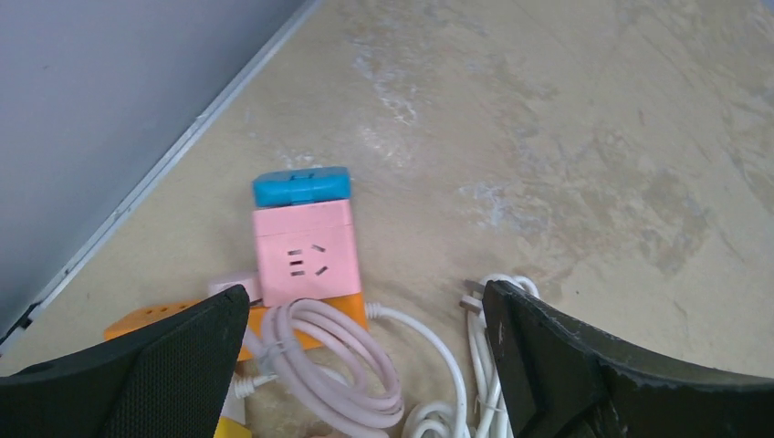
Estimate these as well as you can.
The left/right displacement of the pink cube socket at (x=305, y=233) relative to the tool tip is 4.3cm left.
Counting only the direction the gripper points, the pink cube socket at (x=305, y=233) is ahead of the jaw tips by 6.9cm.
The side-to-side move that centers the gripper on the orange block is 1.8cm left.
